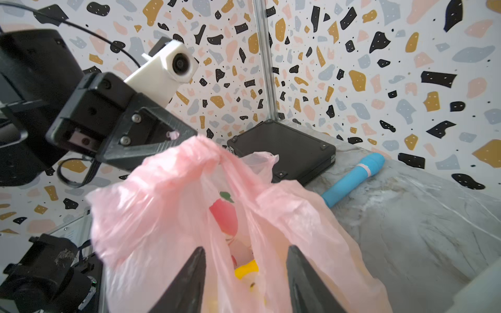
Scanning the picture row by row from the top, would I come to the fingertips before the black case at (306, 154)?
no

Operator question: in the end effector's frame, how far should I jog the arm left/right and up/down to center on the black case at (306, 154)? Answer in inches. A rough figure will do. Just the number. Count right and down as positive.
6, 5

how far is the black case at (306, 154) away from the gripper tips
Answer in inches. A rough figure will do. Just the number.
16

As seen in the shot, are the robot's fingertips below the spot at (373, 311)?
no

